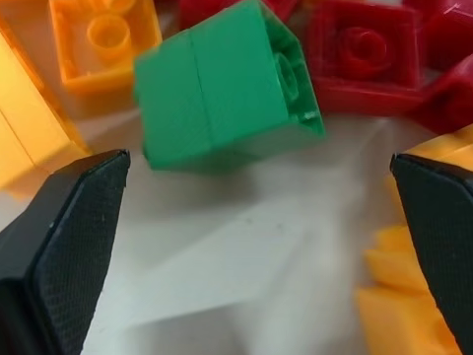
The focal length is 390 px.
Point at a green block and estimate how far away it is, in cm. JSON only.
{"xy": [227, 87], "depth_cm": 9.4}
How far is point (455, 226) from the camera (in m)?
0.074
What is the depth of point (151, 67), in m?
0.104
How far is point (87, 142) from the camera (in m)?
0.117
